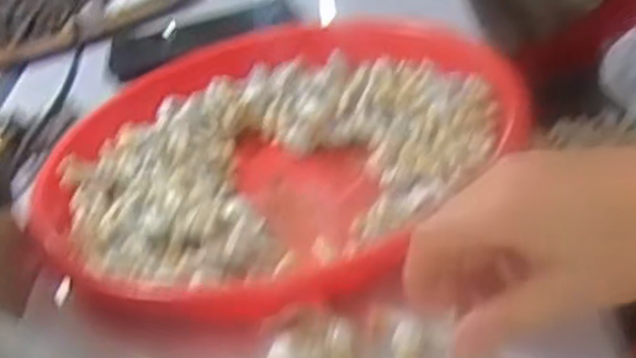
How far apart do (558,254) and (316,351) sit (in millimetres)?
114

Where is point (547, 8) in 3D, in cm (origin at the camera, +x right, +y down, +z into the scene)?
(34.6, -25.7, 126.7)

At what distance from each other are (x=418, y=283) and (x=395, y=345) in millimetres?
38

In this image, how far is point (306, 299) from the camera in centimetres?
40.2

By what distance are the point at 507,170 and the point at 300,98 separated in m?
0.27

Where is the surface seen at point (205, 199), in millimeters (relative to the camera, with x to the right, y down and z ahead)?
(-65, 12, 485)

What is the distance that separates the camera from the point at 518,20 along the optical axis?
1.26m

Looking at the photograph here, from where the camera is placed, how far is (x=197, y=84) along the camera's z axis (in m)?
0.66

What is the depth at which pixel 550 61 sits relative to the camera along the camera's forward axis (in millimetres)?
1335

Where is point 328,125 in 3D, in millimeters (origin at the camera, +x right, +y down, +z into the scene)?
(7, -34, 529)

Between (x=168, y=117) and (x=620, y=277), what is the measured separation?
35.5cm

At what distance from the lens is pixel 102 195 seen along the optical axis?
50.6cm

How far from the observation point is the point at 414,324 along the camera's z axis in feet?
1.22

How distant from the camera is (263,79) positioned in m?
0.61

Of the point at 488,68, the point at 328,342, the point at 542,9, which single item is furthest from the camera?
the point at 542,9

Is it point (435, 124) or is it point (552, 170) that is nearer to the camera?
point (552, 170)

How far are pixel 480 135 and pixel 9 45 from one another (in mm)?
524

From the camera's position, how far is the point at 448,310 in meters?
0.36

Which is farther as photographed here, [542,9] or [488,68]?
[542,9]

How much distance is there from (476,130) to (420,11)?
734 mm

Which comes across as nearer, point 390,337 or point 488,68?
point 390,337

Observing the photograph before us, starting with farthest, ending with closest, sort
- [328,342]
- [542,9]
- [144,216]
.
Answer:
[542,9] > [144,216] > [328,342]

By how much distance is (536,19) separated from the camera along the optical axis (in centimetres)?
127.2
